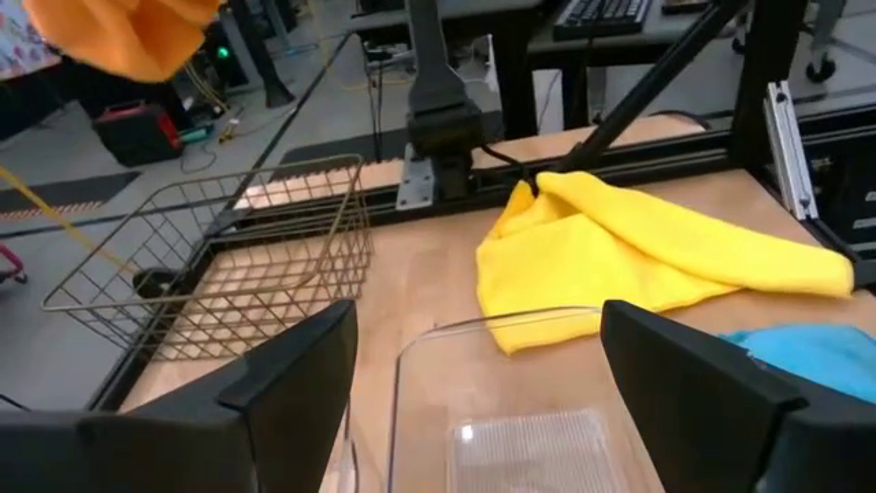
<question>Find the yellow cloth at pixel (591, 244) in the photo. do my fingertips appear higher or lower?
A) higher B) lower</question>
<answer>B</answer>
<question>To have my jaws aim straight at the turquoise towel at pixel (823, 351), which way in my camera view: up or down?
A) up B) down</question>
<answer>B</answer>
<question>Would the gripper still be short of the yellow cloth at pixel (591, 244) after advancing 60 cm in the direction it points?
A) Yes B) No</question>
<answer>B</answer>
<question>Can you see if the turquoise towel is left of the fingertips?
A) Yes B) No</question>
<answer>B</answer>
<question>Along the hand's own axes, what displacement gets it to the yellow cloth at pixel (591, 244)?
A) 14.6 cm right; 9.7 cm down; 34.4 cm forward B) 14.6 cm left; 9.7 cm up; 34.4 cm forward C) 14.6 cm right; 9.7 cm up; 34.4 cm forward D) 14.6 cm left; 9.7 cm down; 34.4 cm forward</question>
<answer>A</answer>
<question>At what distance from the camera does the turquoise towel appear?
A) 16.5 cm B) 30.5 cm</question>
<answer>B</answer>
